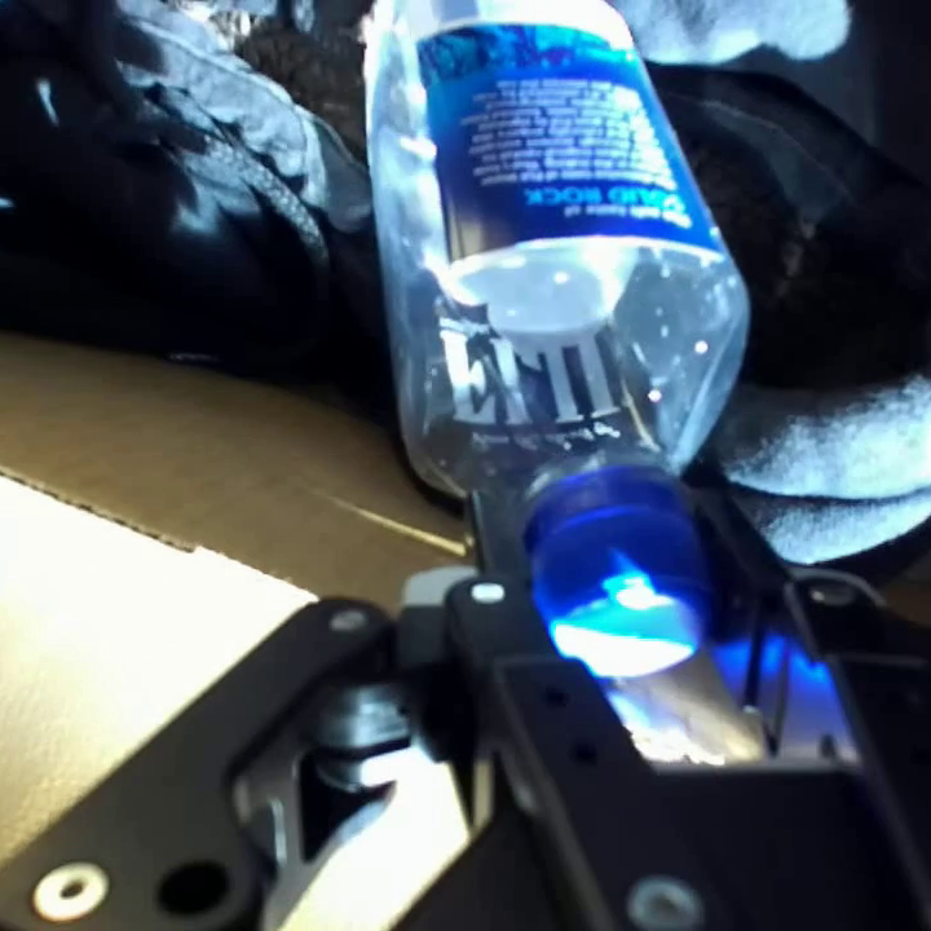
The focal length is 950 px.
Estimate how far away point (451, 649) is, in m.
0.12
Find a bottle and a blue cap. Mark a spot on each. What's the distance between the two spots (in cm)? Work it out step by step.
Bottle: pixel (567, 299), depth ≈ 16.6 cm
Blue cap: pixel (618, 564), depth ≈ 14.1 cm
Offset across the image ≈ 4.4 cm
Depth offset = 16.6 − 14.1 = 2.5 cm
Straight-line distance = √(offset across the image² + depth offset²) = √(4.4² + 2.5²) = 5.1 cm
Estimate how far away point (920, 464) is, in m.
0.19
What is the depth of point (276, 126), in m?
0.26
